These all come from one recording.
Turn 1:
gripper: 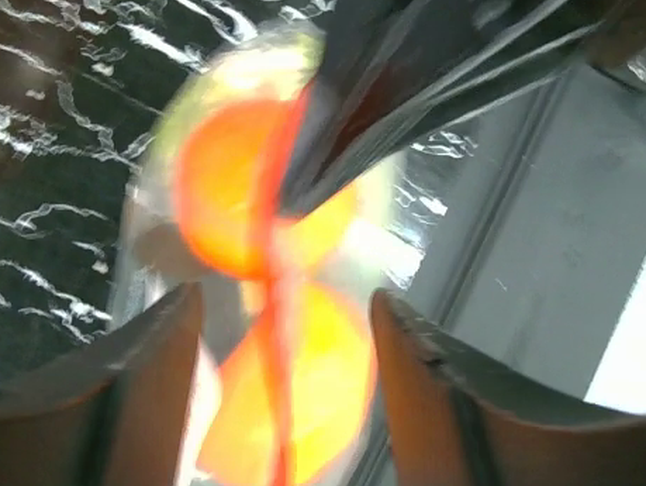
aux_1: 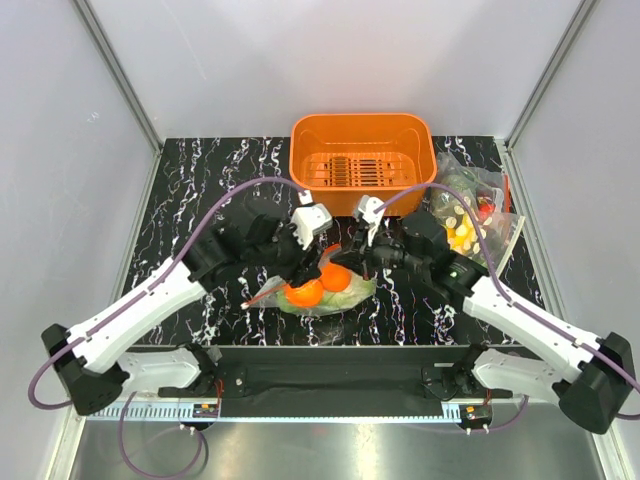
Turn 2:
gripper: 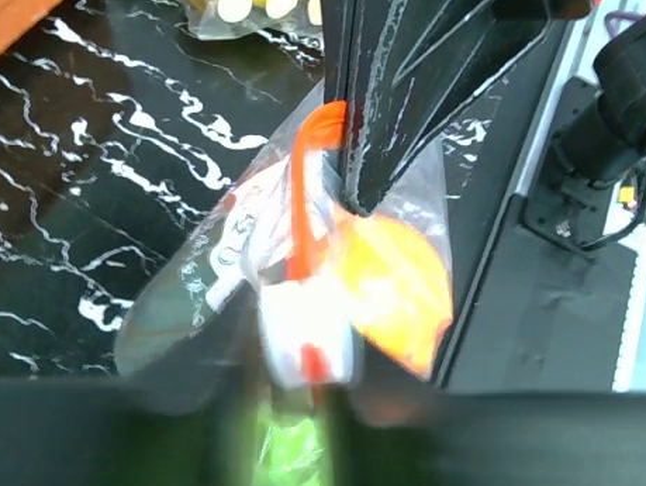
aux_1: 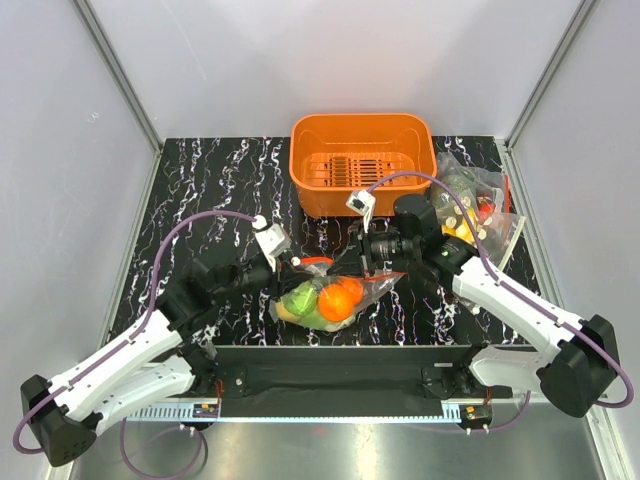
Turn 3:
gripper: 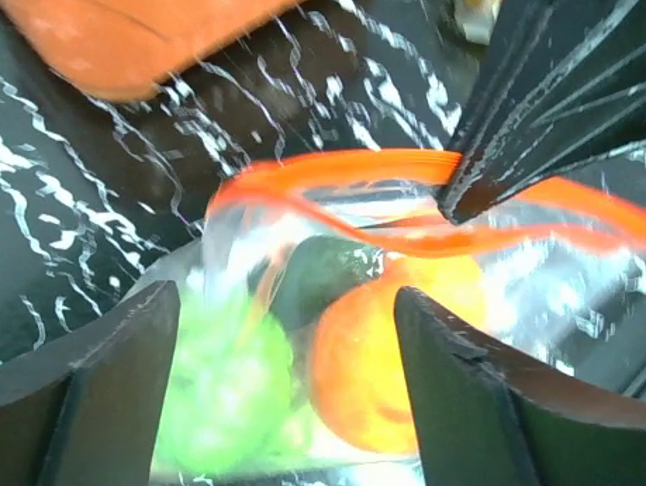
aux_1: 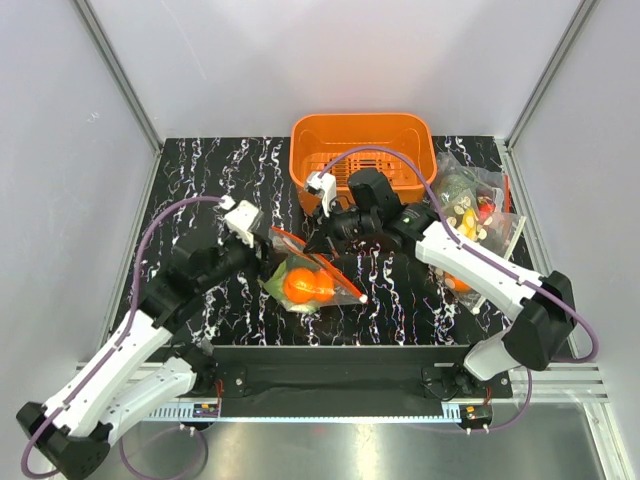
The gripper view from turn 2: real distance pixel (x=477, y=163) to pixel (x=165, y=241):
280 mm
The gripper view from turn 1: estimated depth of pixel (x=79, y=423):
75 mm
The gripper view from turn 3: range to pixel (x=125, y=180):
403 mm
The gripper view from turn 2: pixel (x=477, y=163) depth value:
493 mm
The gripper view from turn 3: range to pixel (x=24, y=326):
356 mm
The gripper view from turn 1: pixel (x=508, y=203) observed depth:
407 mm
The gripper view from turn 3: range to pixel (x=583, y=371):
410 mm
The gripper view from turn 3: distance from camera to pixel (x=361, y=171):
157 mm
